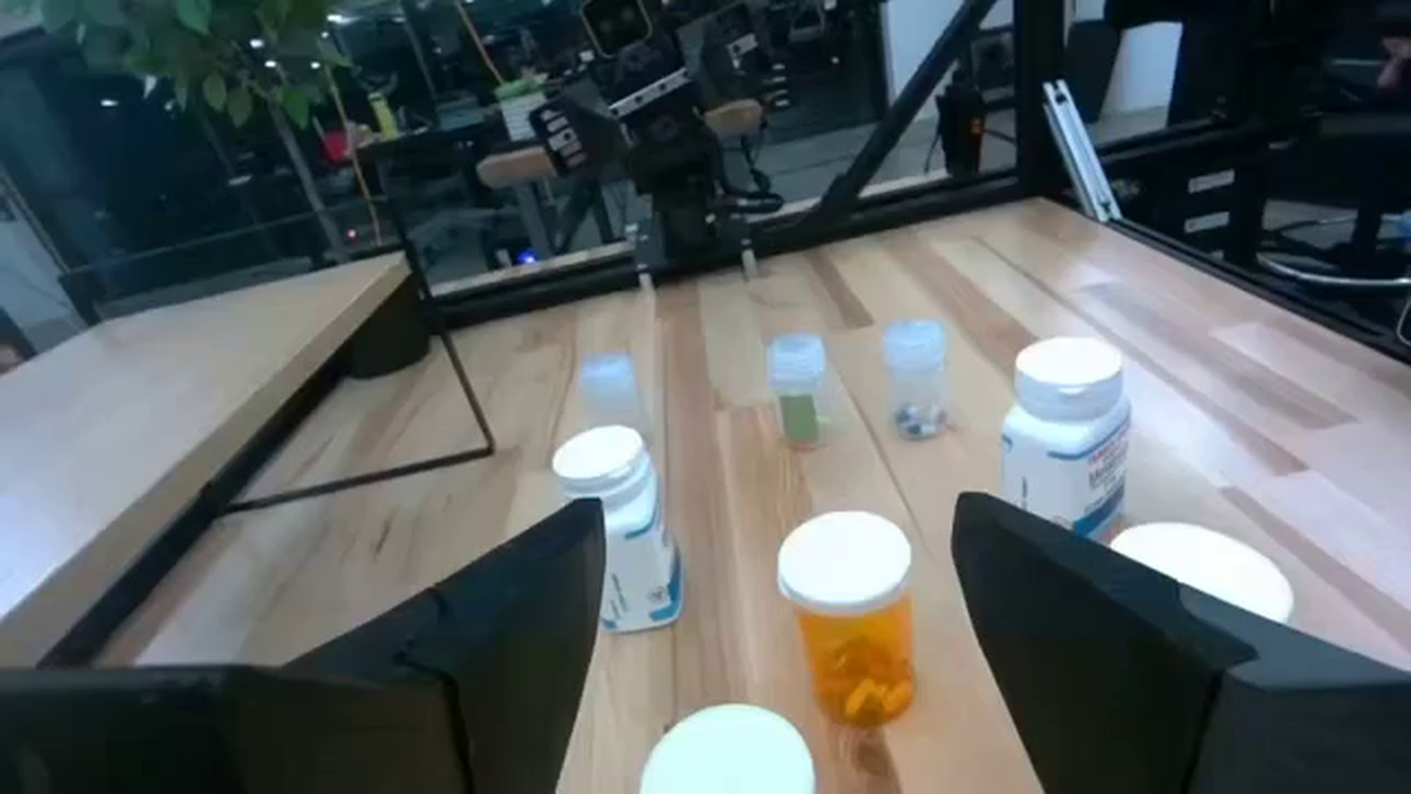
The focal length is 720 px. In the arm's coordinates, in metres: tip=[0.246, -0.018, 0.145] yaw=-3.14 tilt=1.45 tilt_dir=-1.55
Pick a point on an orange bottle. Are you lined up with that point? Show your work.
Orange bottle: pixel (856, 629)
Going straight down, the gripper lands: below the image
Gap right in the image ≈ 0.015 m
Gap up in the image ≈ 0.083 m
Image right, in the arm's axes = (cos(yaw), sin(yaw)) = (cos(-3.14), sin(-3.14)) = (-1.000, -0.002)
Image up, in the arm's axes = (-sin(yaw), cos(yaw)) = (0.002, -1.000)
Move = gap right × image right + gap up × image up = 0.015 × (-1.000, -0.002) + 0.083 × (0.002, -1.000) = (-0.015, -0.083) m
Goal = tip + move = (0.246, -0.018) + (-0.015, -0.083) = (0.231, -0.101) m
Distance to move = √((-0.015)² + (-0.083)²) = 0.084 m
Lined up (within 0.02 m)? 0.084 ≥ 0.02, so no
